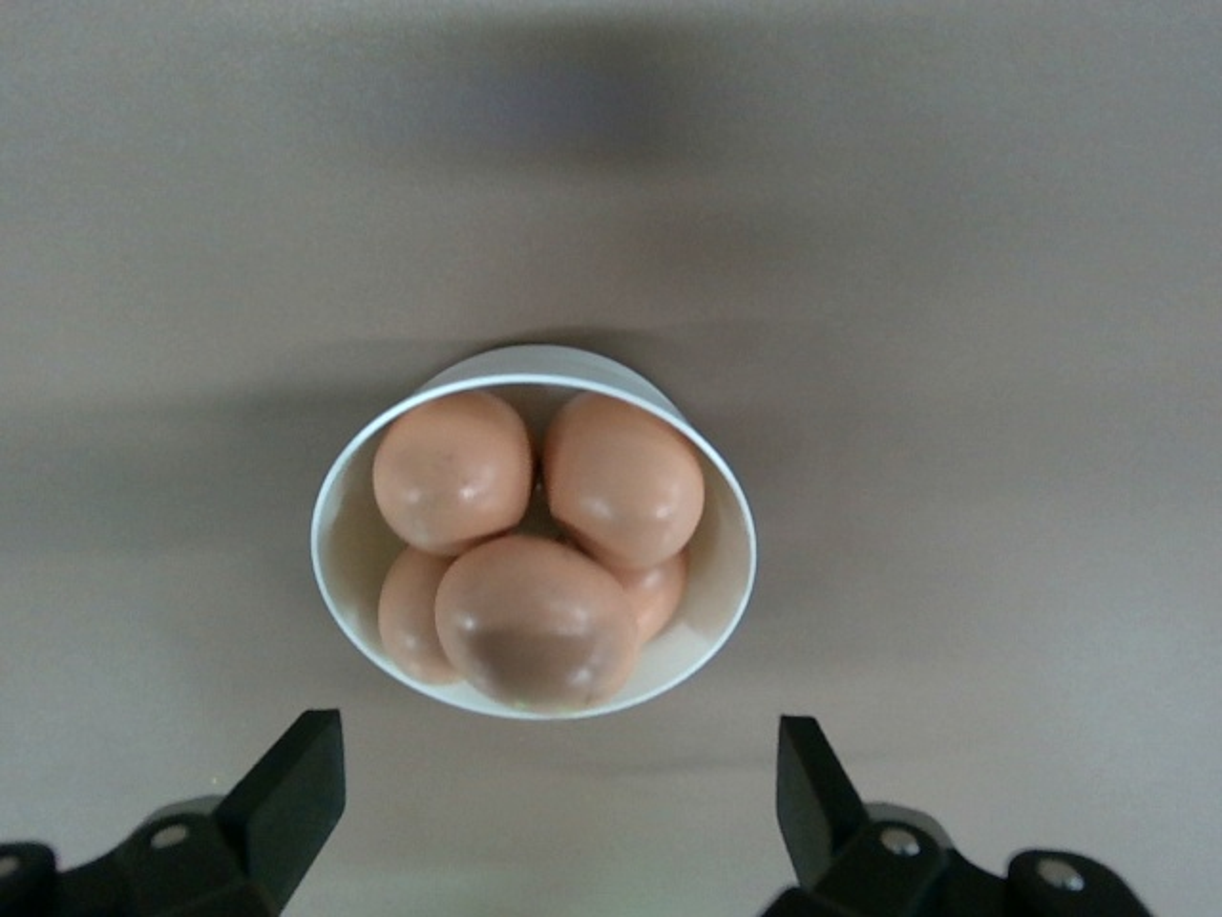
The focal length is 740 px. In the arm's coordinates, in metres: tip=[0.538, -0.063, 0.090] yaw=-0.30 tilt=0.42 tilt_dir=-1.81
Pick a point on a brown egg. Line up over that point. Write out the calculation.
Brown egg: at (537, 625)
Going straight down, the gripper lands at: (568, 678)
Error right in the picture ≈ -0.006 m
Error up in the picture ≈ 0.014 m
Picture right, in the arm's axes = (cos(yaw), sin(yaw)) = (cos(-0.30), sin(-0.30)) = (0.955, -0.296)
Picture up, in the arm's axes = (-sin(yaw), cos(yaw)) = (0.296, 0.955)
Move = error right × picture right + error up × picture up = -0.006 × (0.955, -0.296) + 0.014 × (0.296, 0.955) = (-0.002, 0.015) m
New position = tip + move = (0.538, -0.063) + (-0.002, 0.015) = (0.536, -0.048) m
Length of the move = √((-0.002)² + 0.015²) = 0.015 m
Lined up before the move (within 0.02 m)? 0.015 < 0.02, so yes
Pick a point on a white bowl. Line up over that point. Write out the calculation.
White bowl: at (537, 377)
Going straight down, the gripper lands at: (568, 678)
Error right in the picture ≈ -0.005 m
Error up in the picture ≈ 0.064 m
Picture right, in the arm's axes = (cos(yaw), sin(yaw)) = (cos(-0.30), sin(-0.30)) = (0.955, -0.296)
Picture up, in the arm's axes = (-sin(yaw), cos(yaw)) = (0.296, 0.955)
Move = error right × picture right + error up × picture up = -0.005 × (0.955, -0.296) + 0.064 × (0.296, 0.955) = (0.014, 0.063) m
New position = tip + move = (0.538, -0.063) + (0.014, 0.063) = (0.552, 0.000) m
Length of the move = √(0.014² + 0.063²) = 0.065 m
Lined up before the move (within 0.02 m)? 0.065 ≥ 0.02, so no
